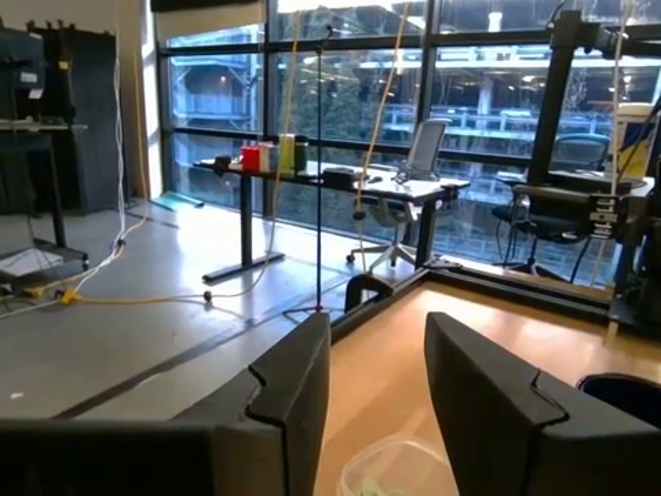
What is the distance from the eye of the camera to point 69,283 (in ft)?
8.905

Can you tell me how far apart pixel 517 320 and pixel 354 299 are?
10.29 inches

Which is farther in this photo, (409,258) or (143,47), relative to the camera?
(143,47)

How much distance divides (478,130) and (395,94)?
0.685 meters

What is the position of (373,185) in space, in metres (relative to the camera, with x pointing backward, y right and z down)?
(-2.284, 0.221, -0.319)

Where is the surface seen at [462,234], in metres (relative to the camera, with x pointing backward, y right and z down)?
(-3.404, 1.001, -0.099)

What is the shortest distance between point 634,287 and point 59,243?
3299 mm

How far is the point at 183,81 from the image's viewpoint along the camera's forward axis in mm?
4319

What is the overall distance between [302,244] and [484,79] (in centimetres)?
180.7

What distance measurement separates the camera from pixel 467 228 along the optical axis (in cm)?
337.7

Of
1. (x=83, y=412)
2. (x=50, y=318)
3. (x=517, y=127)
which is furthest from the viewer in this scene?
(x=517, y=127)

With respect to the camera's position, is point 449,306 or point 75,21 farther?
point 75,21

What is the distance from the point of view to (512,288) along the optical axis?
2.615 feet

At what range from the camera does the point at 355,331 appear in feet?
2.076

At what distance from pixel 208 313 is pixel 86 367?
0.700 m

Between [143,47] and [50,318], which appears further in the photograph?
[143,47]

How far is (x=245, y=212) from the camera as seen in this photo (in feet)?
10.049

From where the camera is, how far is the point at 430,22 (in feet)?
10.459

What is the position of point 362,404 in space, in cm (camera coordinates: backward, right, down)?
(-47.5, 3.4, 16.7)

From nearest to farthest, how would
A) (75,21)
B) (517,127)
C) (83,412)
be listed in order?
(83,412) → (517,127) → (75,21)

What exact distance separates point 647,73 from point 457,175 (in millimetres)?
1274

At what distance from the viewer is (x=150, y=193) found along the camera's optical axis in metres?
4.530

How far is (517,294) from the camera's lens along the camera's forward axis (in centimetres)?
77.6
